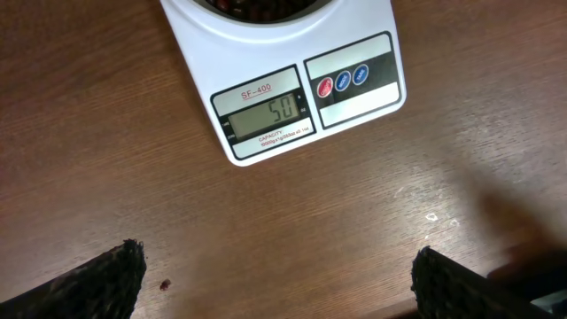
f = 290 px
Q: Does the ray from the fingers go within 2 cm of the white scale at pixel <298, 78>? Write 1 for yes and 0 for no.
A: 0
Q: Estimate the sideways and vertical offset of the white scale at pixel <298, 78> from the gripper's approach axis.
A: 1.1 cm right and 3.2 cm up
